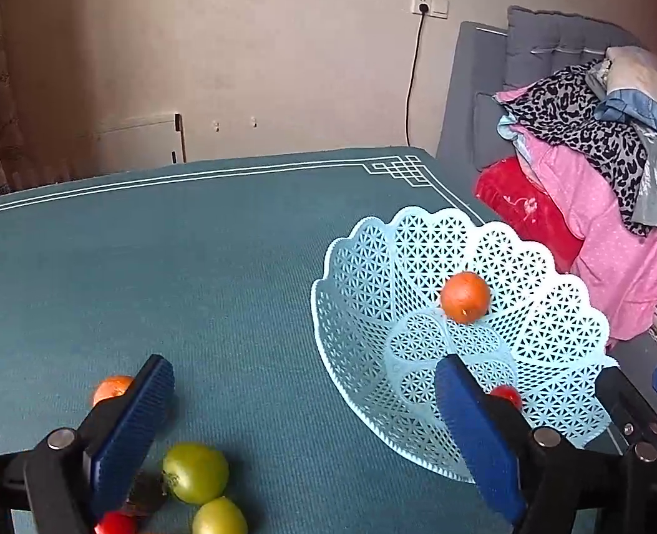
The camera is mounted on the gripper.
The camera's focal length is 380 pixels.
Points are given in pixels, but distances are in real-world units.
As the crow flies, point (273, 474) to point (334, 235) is 9 inches.
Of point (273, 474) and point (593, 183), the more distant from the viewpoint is point (593, 183).
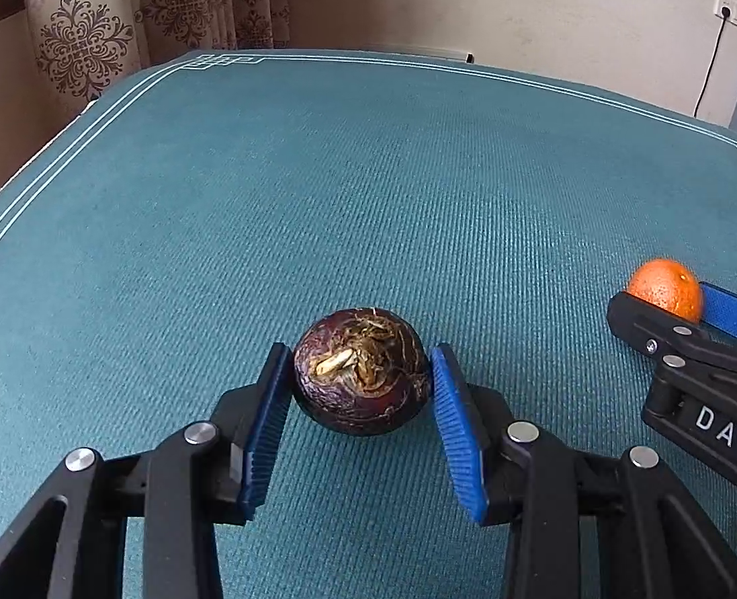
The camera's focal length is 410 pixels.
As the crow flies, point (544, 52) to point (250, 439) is 56 inches.
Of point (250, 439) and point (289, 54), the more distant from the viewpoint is point (289, 54).
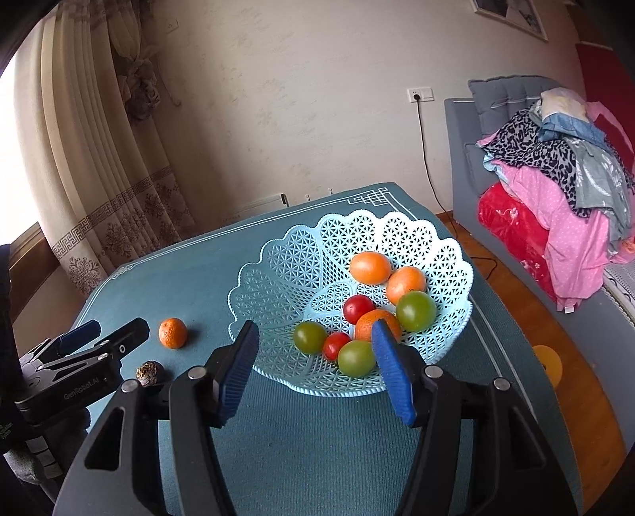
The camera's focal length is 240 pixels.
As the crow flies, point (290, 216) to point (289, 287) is 10 inches.
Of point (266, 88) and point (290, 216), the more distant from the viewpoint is point (266, 88).
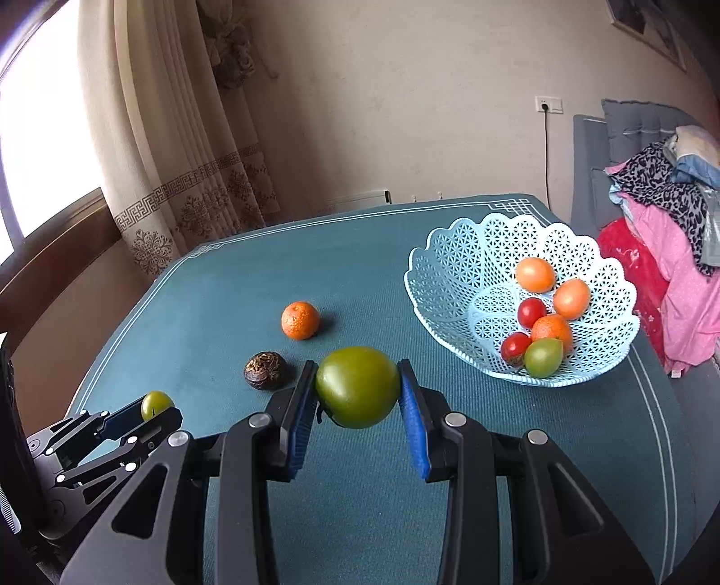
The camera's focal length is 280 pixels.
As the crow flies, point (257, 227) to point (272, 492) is 45 inches.
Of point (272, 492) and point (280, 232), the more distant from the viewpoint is point (280, 232).
